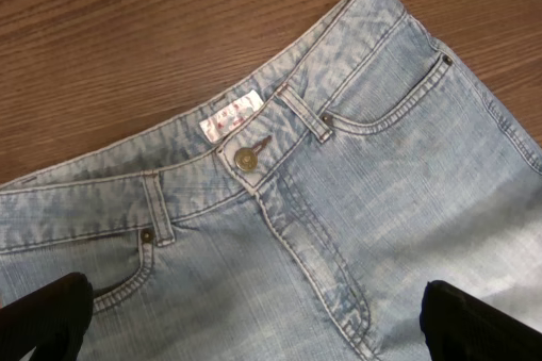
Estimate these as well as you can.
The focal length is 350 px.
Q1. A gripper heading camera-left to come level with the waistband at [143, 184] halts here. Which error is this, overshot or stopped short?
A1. stopped short

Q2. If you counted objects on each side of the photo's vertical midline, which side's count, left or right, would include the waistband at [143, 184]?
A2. left

